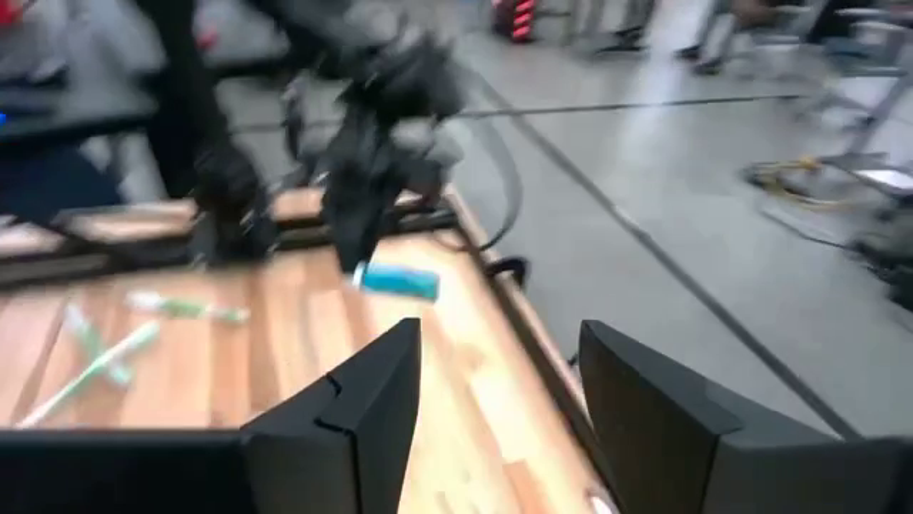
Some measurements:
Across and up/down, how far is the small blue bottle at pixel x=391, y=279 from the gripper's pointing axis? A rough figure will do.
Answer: Aligning the claw with the small blue bottle at pixel x=391, y=279 in the gripper's frame takes 3 in to the left and 4 in down.
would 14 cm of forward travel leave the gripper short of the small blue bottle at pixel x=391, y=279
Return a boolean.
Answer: true
